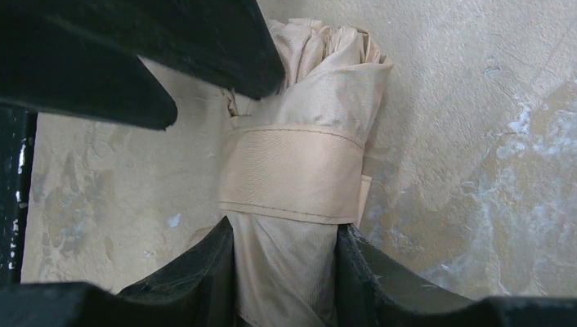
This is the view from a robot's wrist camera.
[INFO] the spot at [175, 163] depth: 18.5 centimeters
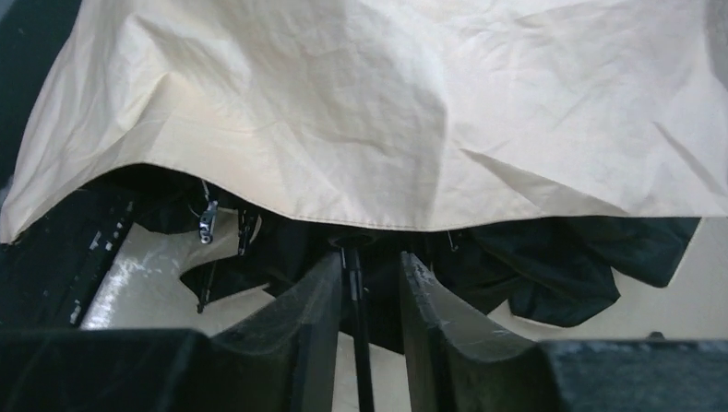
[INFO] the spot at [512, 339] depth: 7.3 centimeters
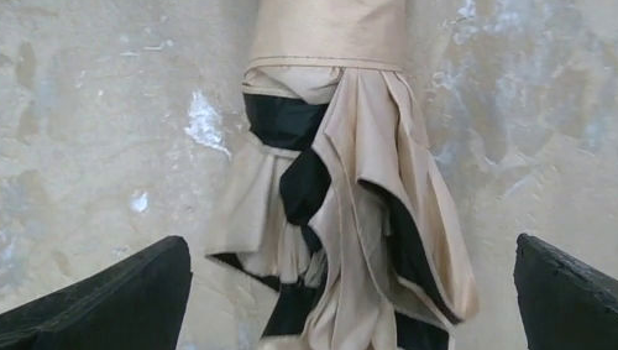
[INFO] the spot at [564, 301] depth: 10.9 centimeters
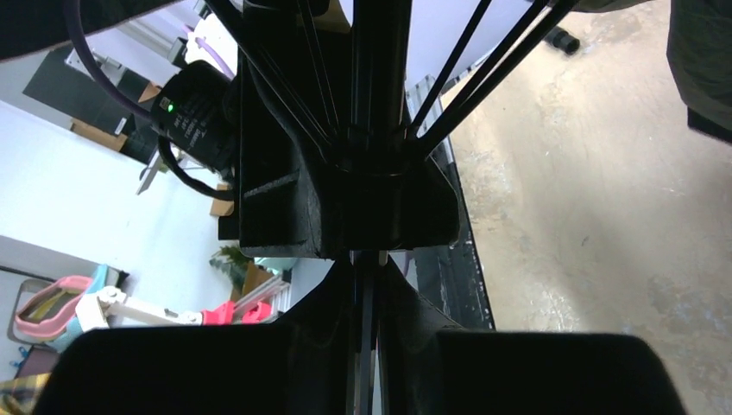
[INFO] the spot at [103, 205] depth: 239.4 centimeters
